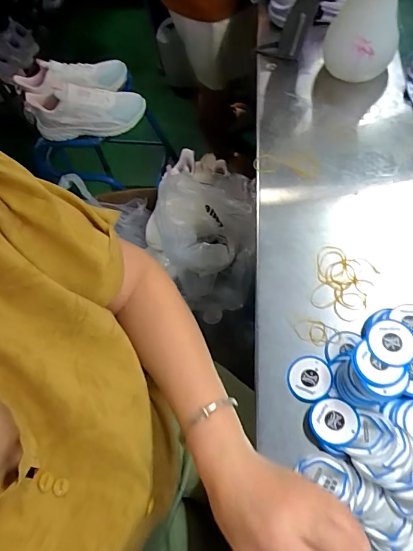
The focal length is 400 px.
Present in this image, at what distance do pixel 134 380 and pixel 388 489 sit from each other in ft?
0.85

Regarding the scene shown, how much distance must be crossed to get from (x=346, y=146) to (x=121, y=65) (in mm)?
702

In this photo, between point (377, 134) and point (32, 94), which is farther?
point (32, 94)

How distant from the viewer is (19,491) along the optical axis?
10.76 inches

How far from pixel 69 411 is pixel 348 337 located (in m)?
0.32

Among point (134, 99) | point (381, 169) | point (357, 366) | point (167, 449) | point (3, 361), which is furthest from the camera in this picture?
point (134, 99)

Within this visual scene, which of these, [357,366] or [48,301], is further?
[357,366]

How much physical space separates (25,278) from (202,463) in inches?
8.14

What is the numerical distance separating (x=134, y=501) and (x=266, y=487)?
0.11m

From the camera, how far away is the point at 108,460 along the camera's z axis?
31.1cm

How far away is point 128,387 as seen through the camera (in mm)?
326

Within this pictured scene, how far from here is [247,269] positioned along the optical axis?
77.3 centimetres

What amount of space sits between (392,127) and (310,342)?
0.37 m

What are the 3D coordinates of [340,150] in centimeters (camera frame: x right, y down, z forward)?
(20.4, -19.1, 60.6)

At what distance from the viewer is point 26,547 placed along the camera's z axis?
0.27 meters

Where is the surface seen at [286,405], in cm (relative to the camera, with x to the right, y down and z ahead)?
(8.8, 14.4, 43.9)

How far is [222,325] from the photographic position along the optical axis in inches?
34.18

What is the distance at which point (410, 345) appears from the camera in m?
0.40

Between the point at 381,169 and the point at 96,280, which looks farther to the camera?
the point at 381,169

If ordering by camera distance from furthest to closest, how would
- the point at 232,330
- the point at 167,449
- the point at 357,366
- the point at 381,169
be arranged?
the point at 232,330 > the point at 381,169 > the point at 167,449 > the point at 357,366

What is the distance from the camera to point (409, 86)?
63.9 cm

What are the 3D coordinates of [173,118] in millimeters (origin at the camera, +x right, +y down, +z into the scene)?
(-115, -542, 1373)

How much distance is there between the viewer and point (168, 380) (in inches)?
14.67
